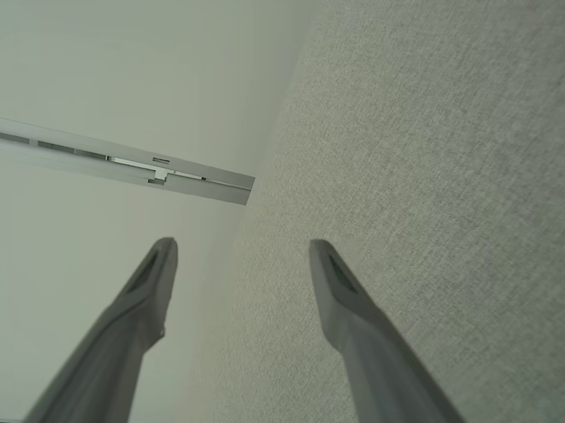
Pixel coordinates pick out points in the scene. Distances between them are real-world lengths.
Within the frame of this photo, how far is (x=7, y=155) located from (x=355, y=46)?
27.61 inches

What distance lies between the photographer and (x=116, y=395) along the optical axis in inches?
2.43

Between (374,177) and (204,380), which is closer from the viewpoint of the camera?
(374,177)

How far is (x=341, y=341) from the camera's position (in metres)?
0.084

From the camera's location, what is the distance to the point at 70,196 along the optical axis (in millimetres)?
680

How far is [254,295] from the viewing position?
0.338 meters

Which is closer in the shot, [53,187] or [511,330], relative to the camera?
[511,330]

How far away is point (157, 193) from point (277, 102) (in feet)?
1.071

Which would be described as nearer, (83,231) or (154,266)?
(154,266)

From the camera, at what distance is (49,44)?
21.34 inches

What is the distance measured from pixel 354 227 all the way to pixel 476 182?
0.076m

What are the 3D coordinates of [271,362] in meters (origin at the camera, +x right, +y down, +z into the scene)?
(-0.009, 0.125, 0.277)

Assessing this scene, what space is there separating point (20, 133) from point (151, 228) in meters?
0.334

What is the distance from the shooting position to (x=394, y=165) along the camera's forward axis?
0.197 meters

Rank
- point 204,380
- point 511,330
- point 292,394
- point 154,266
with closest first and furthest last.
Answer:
1. point 154,266
2. point 511,330
3. point 292,394
4. point 204,380

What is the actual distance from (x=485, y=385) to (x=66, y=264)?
86.7 cm

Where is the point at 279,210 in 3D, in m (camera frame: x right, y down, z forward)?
(-0.004, -0.001, 0.325)

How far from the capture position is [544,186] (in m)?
0.131

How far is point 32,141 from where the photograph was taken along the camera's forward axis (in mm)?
618

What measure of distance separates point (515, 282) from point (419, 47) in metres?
0.135

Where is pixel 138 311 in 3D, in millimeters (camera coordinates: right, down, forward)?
(-34, 24, 75)

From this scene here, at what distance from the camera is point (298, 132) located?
324mm

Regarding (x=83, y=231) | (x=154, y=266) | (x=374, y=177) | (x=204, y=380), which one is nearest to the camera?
(x=154, y=266)
